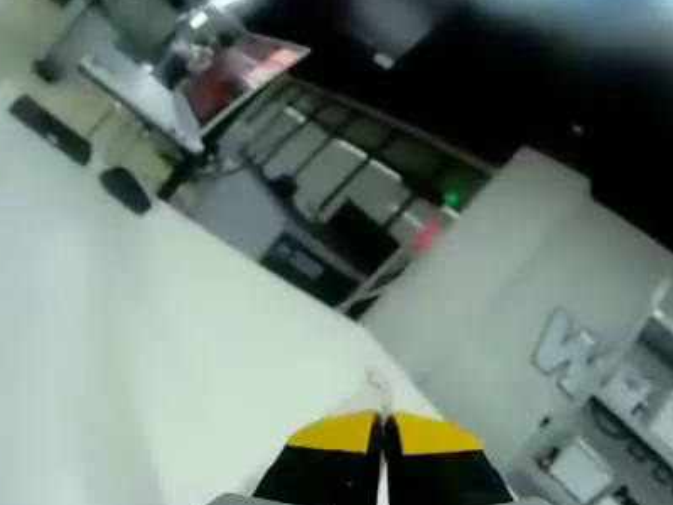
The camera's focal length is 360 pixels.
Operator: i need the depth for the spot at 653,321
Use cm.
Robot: 149.1 cm
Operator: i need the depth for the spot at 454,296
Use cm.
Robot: 268.7 cm
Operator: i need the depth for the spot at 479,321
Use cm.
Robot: 254.5 cm
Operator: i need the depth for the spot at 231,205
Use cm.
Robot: 237.8 cm
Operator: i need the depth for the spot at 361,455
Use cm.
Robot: 7.8 cm
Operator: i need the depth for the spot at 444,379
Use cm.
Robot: 261.8 cm
